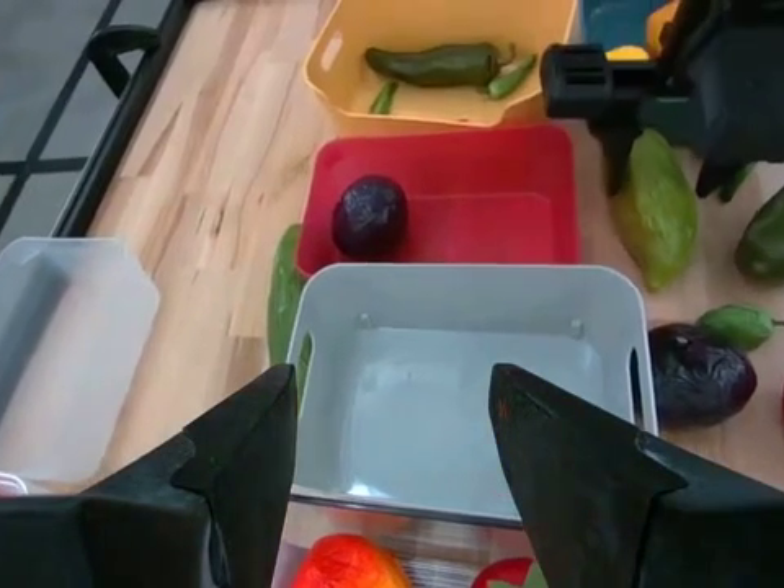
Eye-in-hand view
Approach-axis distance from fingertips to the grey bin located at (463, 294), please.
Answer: Approx. 224 millimetres.
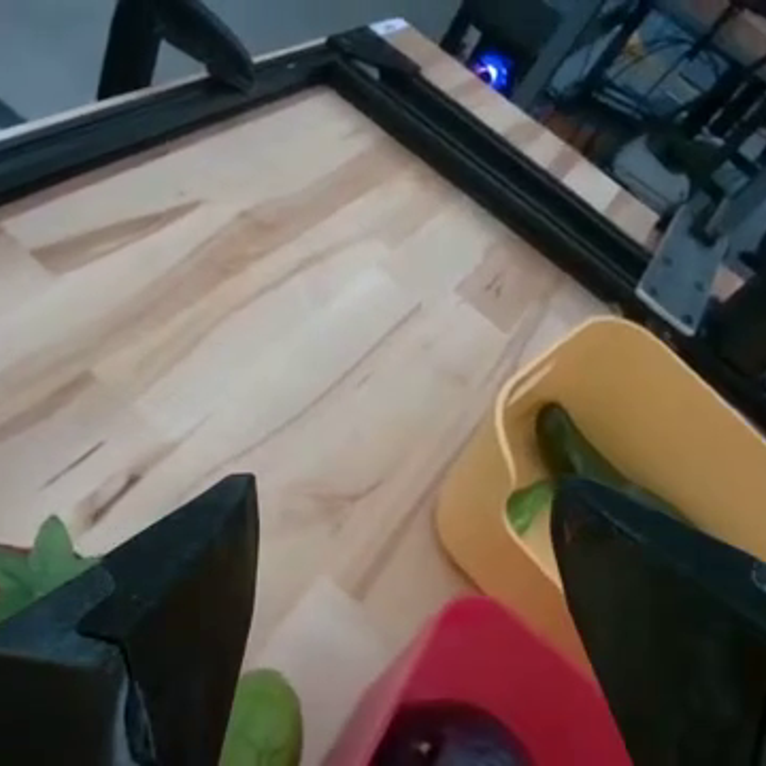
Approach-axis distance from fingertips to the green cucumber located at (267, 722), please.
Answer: Approx. 66 millimetres.
